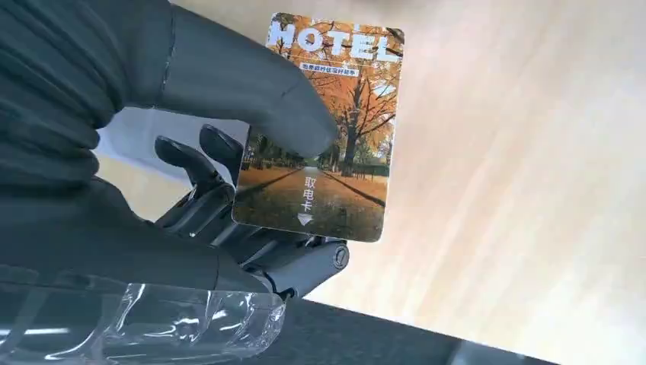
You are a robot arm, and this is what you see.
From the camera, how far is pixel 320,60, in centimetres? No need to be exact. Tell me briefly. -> The camera is separated from pixel 320,60 by 12 centimetres.
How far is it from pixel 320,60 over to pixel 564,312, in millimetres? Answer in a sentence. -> Measured in 3D, the distance from pixel 320,60 to pixel 564,312 is 325 millimetres.
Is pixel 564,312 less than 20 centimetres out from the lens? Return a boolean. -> False
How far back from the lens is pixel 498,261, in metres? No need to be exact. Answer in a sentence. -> From the viewpoint of this photo, pixel 498,261 is 0.27 metres away.
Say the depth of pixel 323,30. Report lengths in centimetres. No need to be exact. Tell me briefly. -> Pixel 323,30 is at a depth of 12 centimetres.
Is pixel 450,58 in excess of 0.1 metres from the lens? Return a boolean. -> True
